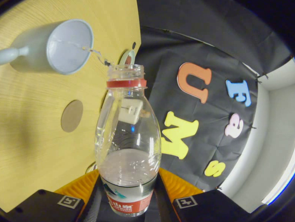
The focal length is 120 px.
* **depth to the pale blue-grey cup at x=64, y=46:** 3.9 in.
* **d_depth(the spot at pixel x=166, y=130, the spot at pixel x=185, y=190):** 30.9 in.
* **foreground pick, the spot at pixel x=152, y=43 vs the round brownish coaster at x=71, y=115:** The round brownish coaster at x=71, y=115.
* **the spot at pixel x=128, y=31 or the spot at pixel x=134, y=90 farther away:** The spot at pixel x=128, y=31.
